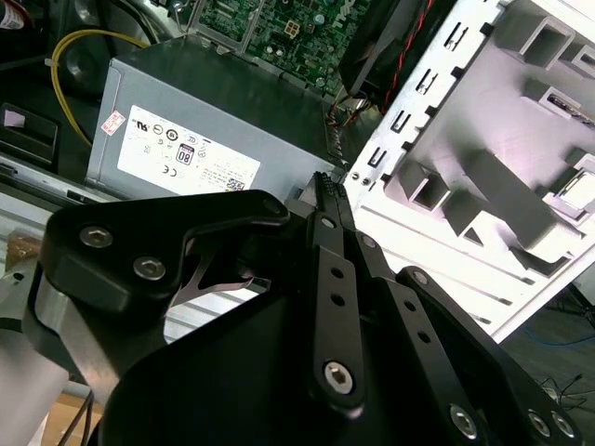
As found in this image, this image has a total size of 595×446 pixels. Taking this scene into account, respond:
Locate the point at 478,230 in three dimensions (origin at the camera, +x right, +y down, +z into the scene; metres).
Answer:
(0.205, 0.011, 0.414)

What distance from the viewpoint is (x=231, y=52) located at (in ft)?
1.048

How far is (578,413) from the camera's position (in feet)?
6.669

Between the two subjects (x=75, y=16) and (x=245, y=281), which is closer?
(x=245, y=281)

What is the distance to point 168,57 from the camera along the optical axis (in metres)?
0.233

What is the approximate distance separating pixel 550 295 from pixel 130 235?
541 mm

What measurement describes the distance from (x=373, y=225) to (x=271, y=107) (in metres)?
0.220

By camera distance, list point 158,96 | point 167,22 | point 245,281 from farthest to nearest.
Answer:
1. point 167,22
2. point 158,96
3. point 245,281

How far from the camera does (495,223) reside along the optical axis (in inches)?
16.04

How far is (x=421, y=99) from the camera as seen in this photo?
0.590ft

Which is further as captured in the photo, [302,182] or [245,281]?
[302,182]

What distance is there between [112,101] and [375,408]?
20.3 centimetres

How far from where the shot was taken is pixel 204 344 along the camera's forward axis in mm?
67

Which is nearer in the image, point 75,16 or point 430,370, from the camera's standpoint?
point 430,370

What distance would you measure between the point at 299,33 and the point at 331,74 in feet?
0.141

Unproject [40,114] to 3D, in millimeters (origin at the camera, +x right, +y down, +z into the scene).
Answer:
(-151, -63, 214)

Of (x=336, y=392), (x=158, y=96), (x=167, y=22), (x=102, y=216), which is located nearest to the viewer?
(x=336, y=392)

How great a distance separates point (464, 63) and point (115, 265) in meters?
0.352

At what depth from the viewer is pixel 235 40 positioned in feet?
1.023

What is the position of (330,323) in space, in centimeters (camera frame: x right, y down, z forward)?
(0.7, 2.1, 7.5)

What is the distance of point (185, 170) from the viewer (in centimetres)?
22.1

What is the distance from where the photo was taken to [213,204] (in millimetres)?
103

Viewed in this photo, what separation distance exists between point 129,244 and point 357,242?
73mm
